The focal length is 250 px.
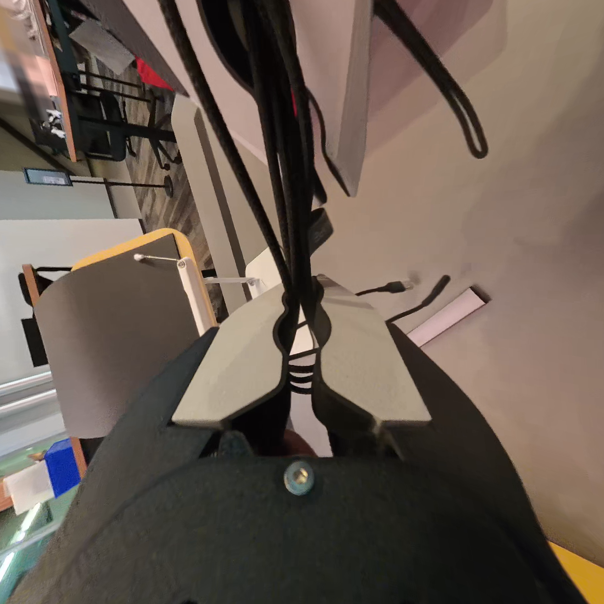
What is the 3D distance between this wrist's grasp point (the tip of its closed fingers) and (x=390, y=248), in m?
0.211

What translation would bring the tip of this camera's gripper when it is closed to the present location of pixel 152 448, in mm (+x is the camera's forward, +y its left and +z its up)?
(-85, 34, -44)

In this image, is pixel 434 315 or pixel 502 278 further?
pixel 434 315

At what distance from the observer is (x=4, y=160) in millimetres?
4718

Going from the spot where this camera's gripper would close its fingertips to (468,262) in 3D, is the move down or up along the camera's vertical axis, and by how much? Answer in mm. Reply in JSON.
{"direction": "up", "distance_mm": 29}

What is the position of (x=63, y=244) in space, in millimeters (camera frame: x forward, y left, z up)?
(3735, 3512, 846)

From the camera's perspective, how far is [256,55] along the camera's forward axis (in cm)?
7.5

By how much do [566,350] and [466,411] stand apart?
236 mm

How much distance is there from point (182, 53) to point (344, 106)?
4.8 centimetres

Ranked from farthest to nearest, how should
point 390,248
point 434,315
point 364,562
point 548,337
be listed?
point 390,248
point 434,315
point 548,337
point 364,562

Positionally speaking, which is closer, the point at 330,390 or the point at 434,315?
the point at 330,390

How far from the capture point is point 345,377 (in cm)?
7.4

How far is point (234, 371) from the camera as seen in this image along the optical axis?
0.076 metres

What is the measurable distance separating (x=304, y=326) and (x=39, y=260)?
4823 mm

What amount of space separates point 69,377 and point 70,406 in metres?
0.058

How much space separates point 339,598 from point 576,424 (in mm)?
303

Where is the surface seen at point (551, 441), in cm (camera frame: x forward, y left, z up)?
(23.5, -23.2, -12.9)

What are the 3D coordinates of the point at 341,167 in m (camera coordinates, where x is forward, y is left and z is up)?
(0.098, -0.015, 0.052)

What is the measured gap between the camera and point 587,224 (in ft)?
0.625

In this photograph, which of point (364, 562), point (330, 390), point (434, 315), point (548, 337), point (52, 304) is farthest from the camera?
point (52, 304)

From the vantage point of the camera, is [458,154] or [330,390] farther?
[458,154]

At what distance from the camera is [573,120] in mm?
185

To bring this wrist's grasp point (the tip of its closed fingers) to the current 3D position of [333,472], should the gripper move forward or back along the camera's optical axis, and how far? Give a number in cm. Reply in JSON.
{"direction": "back", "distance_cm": 9.3}

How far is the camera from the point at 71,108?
69.69 inches

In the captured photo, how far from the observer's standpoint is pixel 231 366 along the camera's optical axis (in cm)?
7.7

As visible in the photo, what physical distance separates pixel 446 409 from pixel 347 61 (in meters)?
0.100

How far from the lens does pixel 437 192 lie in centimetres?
26.2
